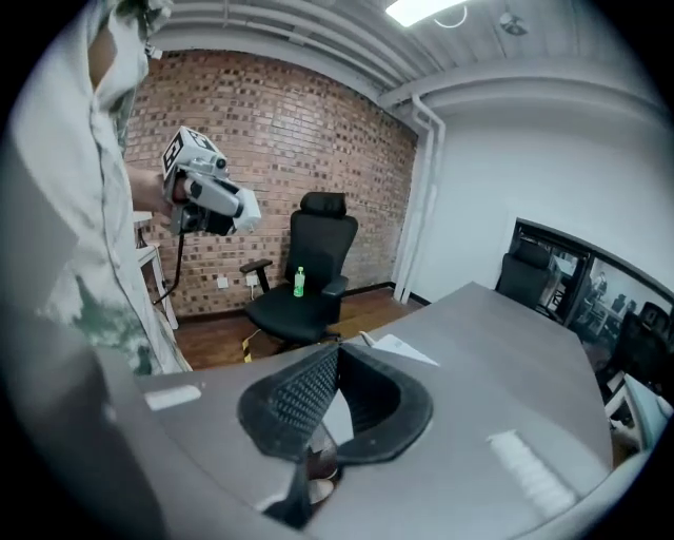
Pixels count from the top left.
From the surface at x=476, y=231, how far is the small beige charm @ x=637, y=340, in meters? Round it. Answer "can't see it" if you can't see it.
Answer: can't see it
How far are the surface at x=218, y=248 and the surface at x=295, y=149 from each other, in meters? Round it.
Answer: They're about 1.0 metres apart.
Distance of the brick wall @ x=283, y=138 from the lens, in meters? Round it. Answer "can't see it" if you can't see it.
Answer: It's 1.0 metres away.
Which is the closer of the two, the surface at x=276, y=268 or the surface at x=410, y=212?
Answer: The surface at x=276, y=268, by the look of it.
